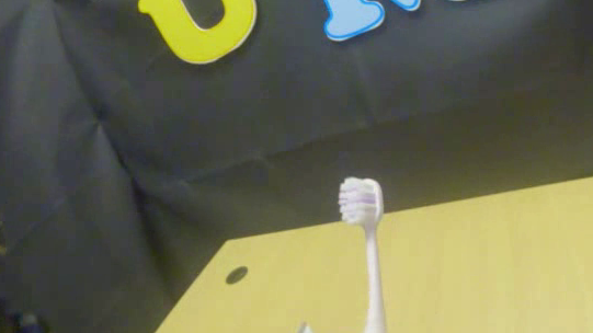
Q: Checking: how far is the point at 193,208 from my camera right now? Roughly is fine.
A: 98 cm
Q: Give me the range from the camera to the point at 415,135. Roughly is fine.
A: 59 cm
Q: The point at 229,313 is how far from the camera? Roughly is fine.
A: 57 cm
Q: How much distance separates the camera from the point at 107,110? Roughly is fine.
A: 95 cm
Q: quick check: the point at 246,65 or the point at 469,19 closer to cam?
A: the point at 469,19
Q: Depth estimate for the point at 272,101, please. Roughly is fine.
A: 69 cm
